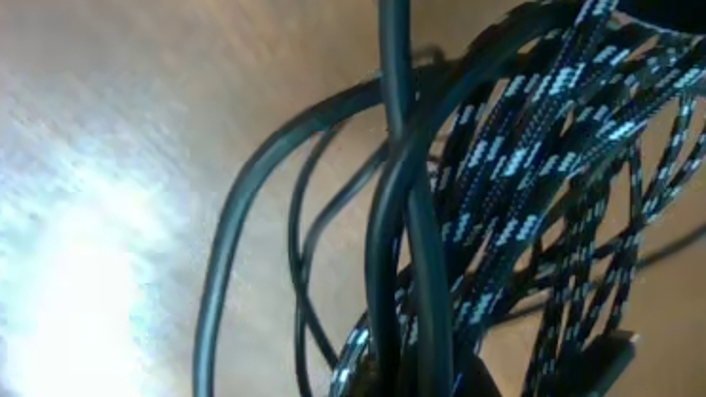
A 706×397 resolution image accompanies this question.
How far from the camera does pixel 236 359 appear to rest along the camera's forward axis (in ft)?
1.369

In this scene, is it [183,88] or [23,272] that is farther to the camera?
[23,272]

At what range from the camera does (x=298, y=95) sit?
0.996 ft

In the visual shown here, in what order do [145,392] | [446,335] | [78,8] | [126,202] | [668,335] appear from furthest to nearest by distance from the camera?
[668,335]
[145,392]
[126,202]
[78,8]
[446,335]

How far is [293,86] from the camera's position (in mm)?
300

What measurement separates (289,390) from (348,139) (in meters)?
0.215

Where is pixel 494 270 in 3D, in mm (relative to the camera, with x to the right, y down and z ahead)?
(22, 11, 93)

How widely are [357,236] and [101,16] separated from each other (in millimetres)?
184

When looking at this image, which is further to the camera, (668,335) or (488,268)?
(668,335)

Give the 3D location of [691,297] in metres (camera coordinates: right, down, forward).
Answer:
(0.316, 0.093, 0.544)

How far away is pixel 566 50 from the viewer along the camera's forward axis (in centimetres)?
9.5

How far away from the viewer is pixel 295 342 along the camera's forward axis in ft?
1.387

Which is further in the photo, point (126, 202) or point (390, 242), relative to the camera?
point (126, 202)

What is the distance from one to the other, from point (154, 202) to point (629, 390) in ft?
1.756

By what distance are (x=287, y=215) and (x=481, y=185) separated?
0.263 metres

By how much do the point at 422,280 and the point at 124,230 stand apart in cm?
27.7

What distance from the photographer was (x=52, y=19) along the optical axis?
25.4 centimetres

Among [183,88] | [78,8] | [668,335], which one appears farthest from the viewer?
[668,335]

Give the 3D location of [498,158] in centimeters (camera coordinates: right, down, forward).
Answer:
(2.3, -0.6, 9.4)

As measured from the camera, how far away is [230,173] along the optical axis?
1.058 ft

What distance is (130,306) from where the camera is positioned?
36.3cm

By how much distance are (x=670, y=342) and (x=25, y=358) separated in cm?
54.7

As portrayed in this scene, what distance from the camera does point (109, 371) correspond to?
393 mm
